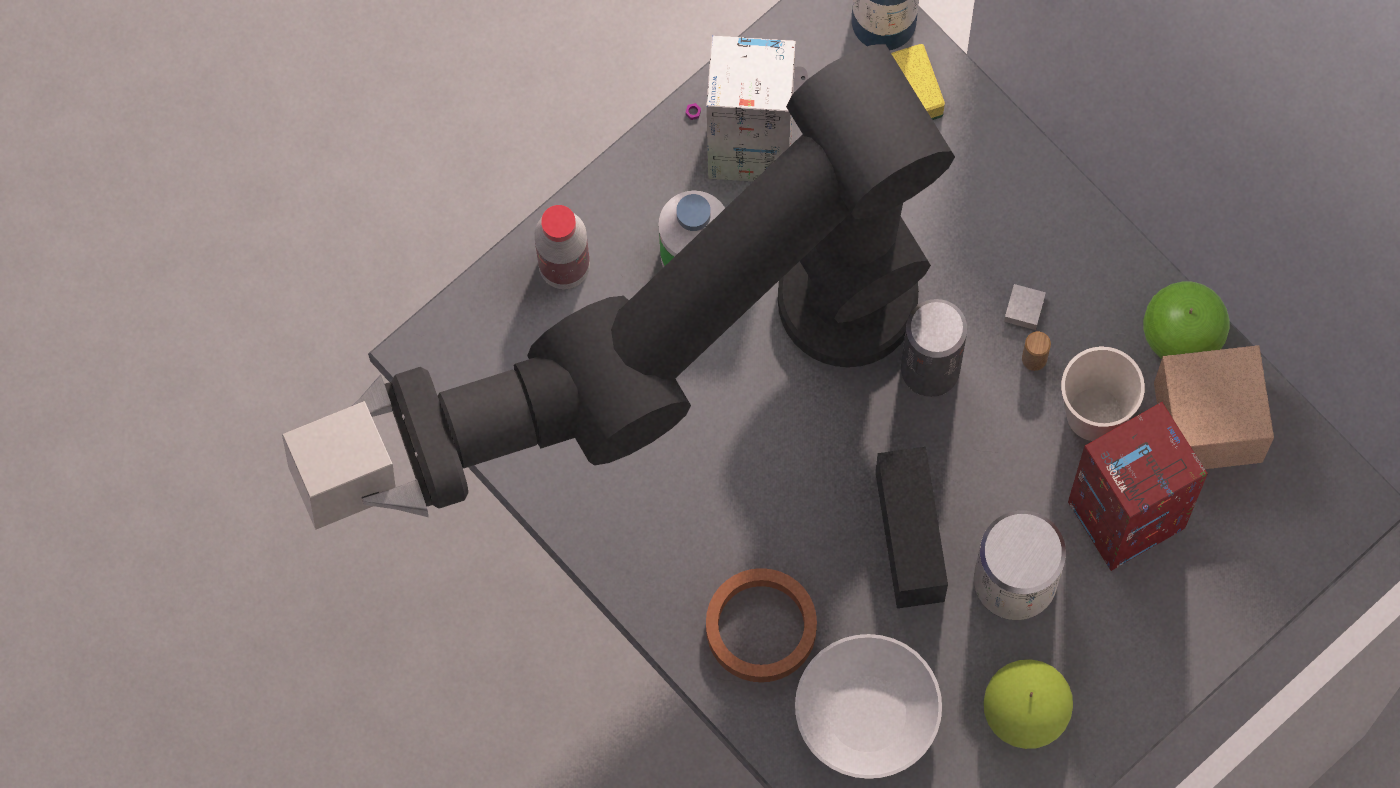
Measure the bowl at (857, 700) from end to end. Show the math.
Real span: about 12.7 cm
Edges: (803, 673), (933, 738)
Span in the image = sqrt((933 - 803)^2 + (738 - 673)^2) = 145 px
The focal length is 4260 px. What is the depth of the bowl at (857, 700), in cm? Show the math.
Distance = focal length * real span / span in the image = 4260 * 12.7 / 145 = 373.1 cm
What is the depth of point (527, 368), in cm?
346.2
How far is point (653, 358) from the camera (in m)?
3.445
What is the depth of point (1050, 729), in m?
3.672
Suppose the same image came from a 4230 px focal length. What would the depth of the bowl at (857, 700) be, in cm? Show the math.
Distance = focal length * real span / span in the image = 4230 * 12.7 / 145 = 370.5 cm
